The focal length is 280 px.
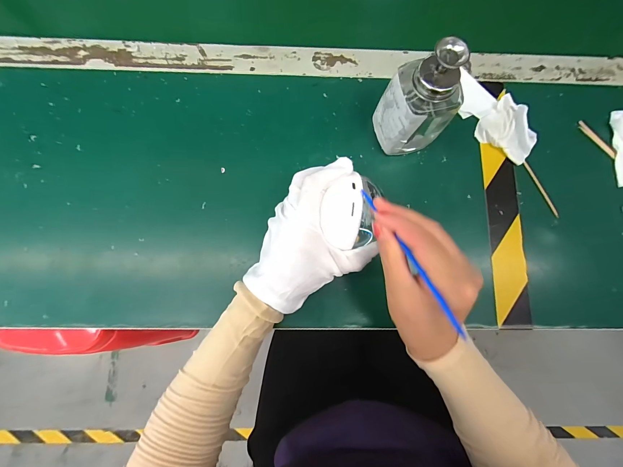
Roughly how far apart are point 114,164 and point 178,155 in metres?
0.071

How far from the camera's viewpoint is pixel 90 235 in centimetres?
31.1

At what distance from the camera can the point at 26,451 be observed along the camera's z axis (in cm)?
94.3

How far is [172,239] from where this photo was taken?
0.312 meters

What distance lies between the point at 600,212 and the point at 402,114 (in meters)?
0.493

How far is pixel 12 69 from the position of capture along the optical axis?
13.60 inches

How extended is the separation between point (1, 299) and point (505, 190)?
1.871 feet

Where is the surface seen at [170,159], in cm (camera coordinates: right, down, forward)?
(-16.2, -8.5, 32.7)

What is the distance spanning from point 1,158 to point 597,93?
0.731 meters

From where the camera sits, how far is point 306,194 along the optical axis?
0.786 feet

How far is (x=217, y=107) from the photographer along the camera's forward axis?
34.2cm

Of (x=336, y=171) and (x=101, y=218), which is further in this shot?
(x=101, y=218)

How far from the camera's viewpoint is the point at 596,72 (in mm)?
377

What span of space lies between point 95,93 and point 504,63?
516 mm

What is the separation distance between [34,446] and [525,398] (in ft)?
5.840

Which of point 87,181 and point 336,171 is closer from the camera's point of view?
point 336,171

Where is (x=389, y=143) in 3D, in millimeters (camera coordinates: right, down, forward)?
(85, -98, 309)

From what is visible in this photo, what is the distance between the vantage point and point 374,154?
0.335m

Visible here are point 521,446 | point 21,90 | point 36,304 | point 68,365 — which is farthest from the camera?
point 68,365

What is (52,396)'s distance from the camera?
98.8cm

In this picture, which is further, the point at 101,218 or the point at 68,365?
the point at 68,365

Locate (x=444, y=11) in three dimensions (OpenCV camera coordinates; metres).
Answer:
(0.559, -0.931, 1.191)

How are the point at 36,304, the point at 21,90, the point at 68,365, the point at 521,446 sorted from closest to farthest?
1. the point at 521,446
2. the point at 36,304
3. the point at 21,90
4. the point at 68,365
